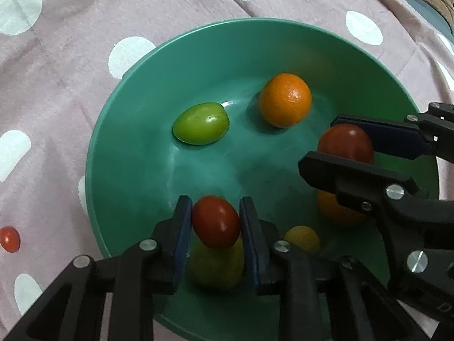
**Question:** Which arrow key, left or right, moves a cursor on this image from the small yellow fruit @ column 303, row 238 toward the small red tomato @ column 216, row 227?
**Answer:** left

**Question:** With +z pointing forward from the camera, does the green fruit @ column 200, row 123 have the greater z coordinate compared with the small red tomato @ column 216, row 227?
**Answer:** yes

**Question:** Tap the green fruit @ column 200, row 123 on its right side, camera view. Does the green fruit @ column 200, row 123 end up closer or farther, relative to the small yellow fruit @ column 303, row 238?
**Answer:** farther

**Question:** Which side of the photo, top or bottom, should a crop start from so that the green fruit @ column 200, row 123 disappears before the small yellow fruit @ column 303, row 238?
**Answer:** top

